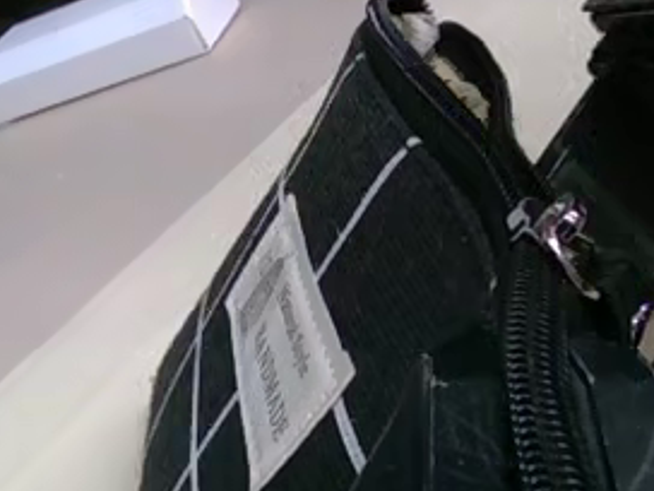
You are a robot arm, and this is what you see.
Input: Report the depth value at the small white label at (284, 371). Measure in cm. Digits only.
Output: 14.8
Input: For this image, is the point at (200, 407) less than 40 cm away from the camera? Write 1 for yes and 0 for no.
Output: 1
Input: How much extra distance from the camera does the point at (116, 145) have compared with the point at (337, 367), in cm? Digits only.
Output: 38.1
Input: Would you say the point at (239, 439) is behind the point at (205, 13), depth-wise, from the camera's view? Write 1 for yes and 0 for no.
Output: 0
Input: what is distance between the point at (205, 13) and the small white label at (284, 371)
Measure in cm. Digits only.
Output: 50.0
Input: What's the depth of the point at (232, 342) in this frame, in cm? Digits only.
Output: 17.4
